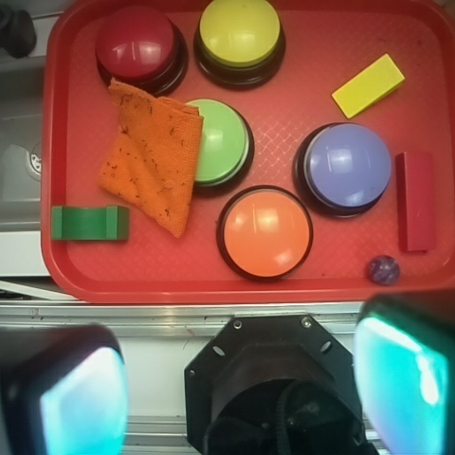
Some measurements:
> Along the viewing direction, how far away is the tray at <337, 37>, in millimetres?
300 mm.
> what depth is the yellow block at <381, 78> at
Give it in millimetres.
280 mm.
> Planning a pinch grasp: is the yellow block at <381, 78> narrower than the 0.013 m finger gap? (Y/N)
N.
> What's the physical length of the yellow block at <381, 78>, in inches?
2.4 in.
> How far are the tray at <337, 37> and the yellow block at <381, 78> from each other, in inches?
2.6 in.
